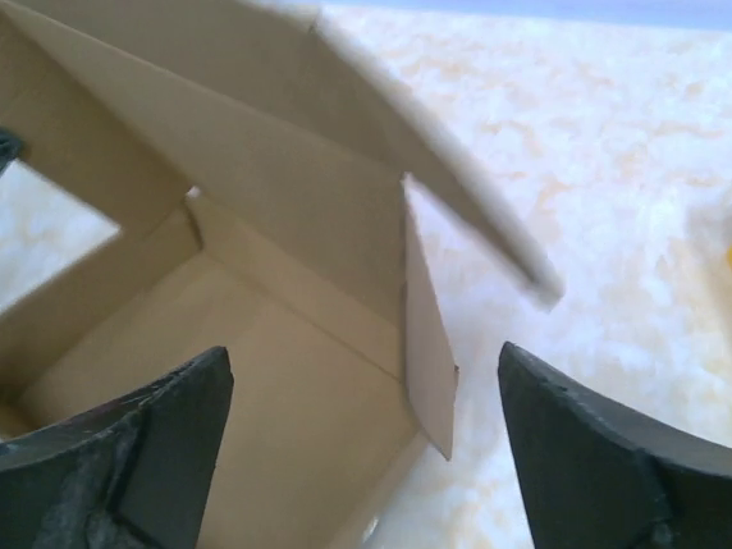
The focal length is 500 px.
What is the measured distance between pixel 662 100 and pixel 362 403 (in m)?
0.371

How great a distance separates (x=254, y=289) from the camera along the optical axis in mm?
399

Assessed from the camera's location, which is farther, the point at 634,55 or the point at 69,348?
the point at 634,55

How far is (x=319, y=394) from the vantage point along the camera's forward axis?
352mm

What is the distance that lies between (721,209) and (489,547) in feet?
0.998

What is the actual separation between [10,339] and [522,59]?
49.3 centimetres

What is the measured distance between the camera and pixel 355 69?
13.6 centimetres

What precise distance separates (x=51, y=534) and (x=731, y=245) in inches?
16.97

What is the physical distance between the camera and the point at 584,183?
0.408m

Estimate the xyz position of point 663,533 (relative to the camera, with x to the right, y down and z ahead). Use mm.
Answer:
(40, 35, 65)

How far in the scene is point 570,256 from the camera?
1.239ft

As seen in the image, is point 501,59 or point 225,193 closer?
point 225,193

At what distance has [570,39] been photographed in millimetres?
493

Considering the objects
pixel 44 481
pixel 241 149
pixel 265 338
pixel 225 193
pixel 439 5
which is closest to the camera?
pixel 44 481

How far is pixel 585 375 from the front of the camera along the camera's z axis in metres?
0.333

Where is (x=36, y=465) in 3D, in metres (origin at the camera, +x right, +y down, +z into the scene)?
(-0.043, 0.025, 0.064)

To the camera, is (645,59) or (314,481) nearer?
(314,481)

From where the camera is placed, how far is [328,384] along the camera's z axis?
35.5cm

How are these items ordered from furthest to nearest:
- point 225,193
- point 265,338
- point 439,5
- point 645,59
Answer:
point 439,5
point 645,59
point 265,338
point 225,193

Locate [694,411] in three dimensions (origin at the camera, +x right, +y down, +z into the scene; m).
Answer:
(0.210, 0.088, 0.310)

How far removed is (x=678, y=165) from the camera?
40.2cm

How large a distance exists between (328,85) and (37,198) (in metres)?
0.472

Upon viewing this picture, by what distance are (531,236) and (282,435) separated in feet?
0.785
